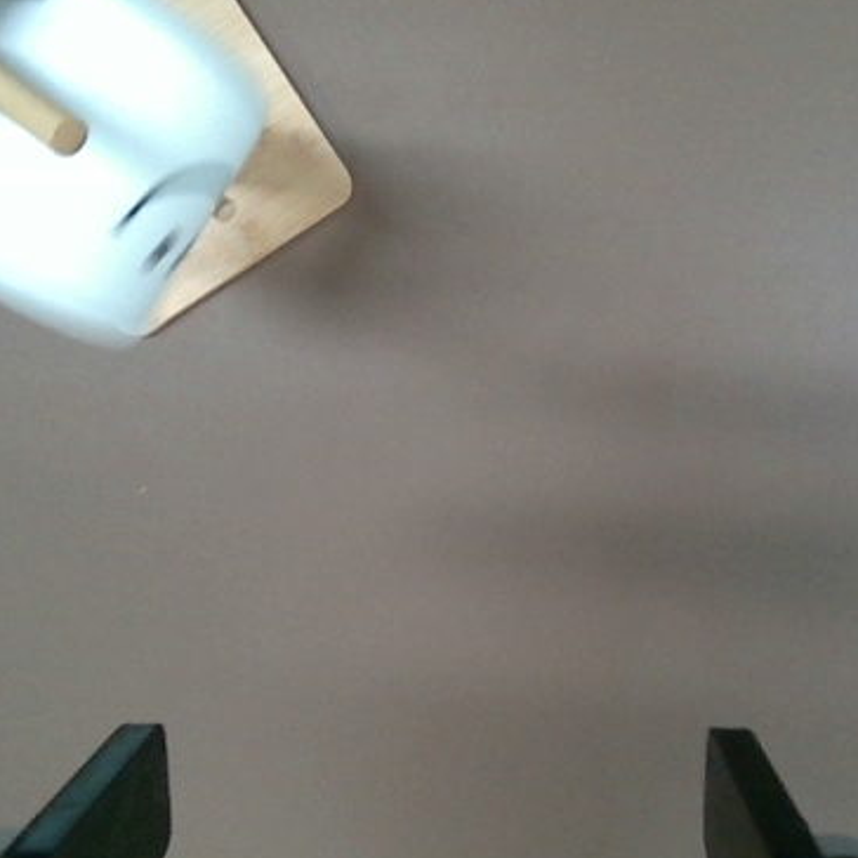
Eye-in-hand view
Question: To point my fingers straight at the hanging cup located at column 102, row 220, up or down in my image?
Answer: up

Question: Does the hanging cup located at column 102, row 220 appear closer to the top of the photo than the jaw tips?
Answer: yes

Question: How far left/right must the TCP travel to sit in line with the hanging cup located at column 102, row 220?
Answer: left 0.094m

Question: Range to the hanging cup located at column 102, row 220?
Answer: 0.241m

